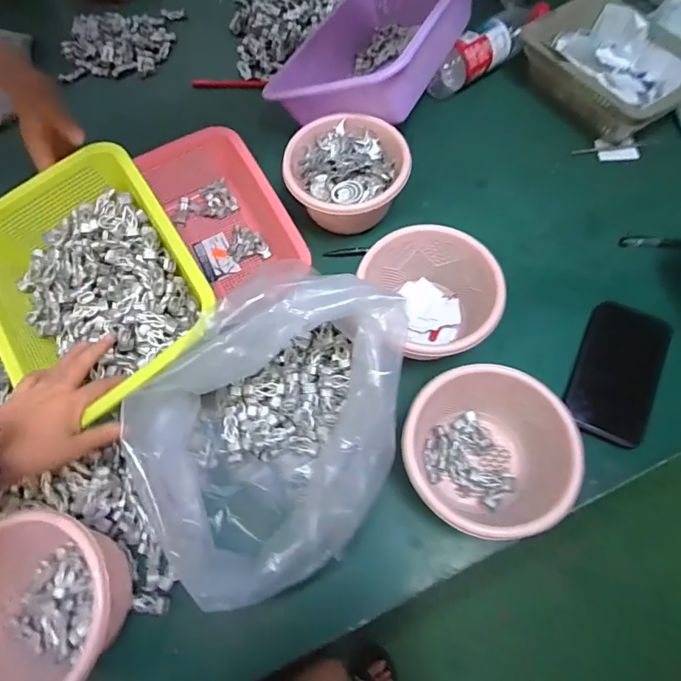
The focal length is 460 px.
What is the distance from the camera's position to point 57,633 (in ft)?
1.347

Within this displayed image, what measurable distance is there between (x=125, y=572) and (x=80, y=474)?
0.353 feet

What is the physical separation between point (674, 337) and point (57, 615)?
0.691 meters

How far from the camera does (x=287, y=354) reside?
0.499m

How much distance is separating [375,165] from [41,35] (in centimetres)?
66.0

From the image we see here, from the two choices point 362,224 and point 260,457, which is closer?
point 260,457

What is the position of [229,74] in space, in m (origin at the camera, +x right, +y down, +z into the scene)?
(-0.174, -0.417, 0.727)

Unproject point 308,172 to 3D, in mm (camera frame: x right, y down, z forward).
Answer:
(-39, -206, 570)

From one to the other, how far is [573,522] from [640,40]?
0.983 metres

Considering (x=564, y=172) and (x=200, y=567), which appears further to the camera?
(x=564, y=172)

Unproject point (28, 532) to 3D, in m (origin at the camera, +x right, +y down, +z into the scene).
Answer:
(-0.315, 0.194, 0.467)

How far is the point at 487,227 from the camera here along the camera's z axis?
0.600 meters

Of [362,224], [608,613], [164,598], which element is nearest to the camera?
[164,598]

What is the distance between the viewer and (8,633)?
41.4cm

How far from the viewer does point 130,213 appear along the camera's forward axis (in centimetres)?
48.3

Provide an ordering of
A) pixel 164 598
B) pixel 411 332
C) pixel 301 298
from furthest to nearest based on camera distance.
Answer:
1. pixel 411 332
2. pixel 164 598
3. pixel 301 298

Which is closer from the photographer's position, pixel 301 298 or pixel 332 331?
pixel 301 298

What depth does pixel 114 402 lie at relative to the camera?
39.6cm

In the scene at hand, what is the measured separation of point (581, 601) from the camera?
111.1 centimetres

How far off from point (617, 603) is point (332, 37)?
4.212 ft

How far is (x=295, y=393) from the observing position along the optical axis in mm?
462

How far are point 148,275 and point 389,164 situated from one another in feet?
1.029

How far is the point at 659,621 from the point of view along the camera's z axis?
1.001 m
